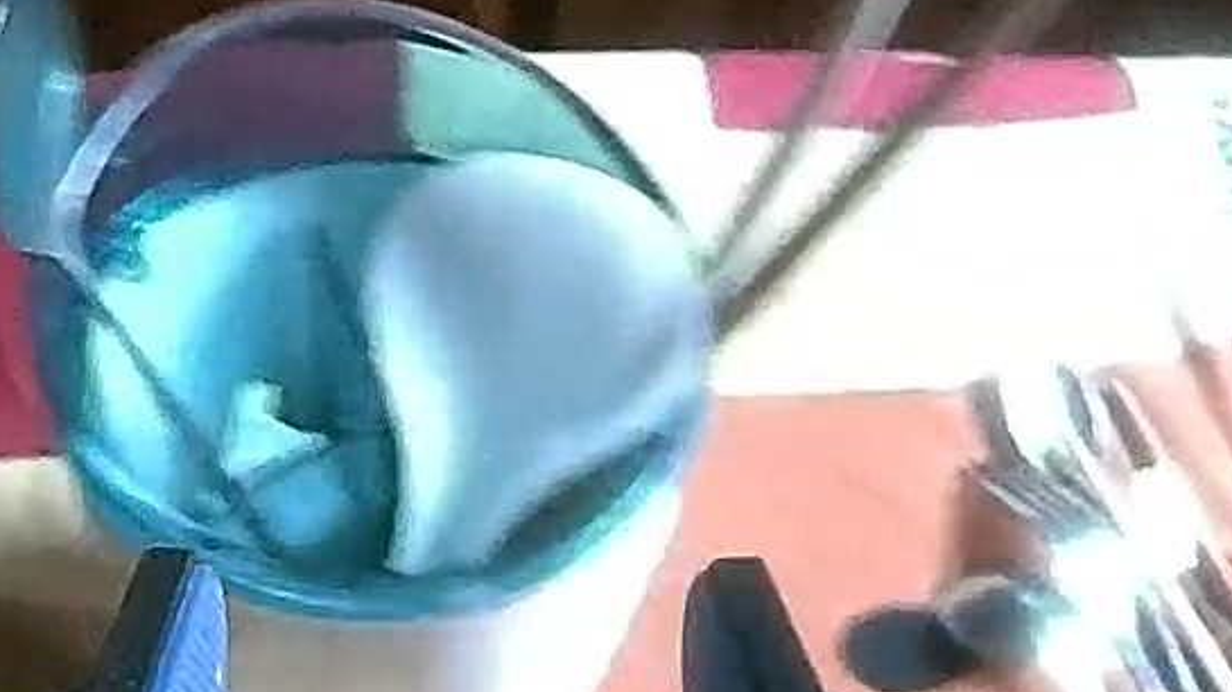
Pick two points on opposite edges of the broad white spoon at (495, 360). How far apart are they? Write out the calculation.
Real size ≈ 5.6 cm
Edges: (375, 376), (709, 333)
Size in the image = √((709 − 375)² + (376 − 333)²) = 337 px
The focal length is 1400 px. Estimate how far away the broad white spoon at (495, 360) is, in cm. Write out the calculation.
Depth = focal length × real size ÷ size in the image = 1400 × 5.6 ÷ 337 = 23.3 cm
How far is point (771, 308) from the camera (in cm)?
40.4
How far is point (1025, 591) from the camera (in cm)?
34.2
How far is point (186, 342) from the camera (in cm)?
27.6
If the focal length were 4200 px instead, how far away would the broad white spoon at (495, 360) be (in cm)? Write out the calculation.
Depth = focal length × real size ÷ size in the image = 4200 × 5.6 ÷ 337 = 69.8 cm
